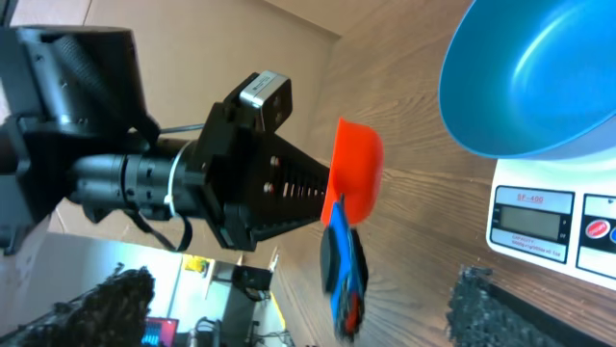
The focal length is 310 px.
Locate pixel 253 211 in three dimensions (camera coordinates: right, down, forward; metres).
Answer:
(-0.032, 0.025, 0.194)

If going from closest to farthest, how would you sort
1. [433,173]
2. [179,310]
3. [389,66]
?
1. [433,173]
2. [389,66]
3. [179,310]

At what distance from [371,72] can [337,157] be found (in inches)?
22.56

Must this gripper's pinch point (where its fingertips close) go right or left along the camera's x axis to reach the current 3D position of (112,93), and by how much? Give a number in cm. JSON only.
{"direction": "left", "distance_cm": 11.7}

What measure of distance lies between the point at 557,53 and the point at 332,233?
0.27 metres

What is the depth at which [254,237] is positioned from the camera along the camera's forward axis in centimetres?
21.6

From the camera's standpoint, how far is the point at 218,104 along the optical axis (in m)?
0.21

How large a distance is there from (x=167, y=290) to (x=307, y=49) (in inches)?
142.33

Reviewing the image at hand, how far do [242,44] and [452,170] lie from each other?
72.8 cm

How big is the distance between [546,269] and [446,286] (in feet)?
0.37

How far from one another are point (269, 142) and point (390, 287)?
0.33 m

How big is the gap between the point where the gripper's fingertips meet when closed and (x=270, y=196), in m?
0.11

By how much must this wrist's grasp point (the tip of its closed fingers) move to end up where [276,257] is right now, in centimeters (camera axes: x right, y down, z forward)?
(-9.1, 23.8, 89.8)

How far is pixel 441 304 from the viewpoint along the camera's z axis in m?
0.35

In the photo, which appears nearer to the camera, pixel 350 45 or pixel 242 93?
pixel 242 93

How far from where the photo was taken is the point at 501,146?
251 millimetres

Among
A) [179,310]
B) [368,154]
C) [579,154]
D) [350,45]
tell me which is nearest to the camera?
[368,154]

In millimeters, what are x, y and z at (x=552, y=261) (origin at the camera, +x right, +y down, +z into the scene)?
(197, 71, 246)

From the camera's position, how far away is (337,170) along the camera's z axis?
16.8 centimetres

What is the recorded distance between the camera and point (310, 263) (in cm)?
73.2

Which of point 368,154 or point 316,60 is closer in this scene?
point 368,154

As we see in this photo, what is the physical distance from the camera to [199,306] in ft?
12.12

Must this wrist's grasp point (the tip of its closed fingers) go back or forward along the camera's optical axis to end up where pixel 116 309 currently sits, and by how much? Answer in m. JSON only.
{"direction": "back", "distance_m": 0.018}

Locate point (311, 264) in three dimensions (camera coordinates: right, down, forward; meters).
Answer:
(0.014, 0.215, 0.726)

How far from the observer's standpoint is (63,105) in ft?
0.61

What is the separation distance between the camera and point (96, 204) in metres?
0.22

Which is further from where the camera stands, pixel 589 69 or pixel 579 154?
pixel 589 69
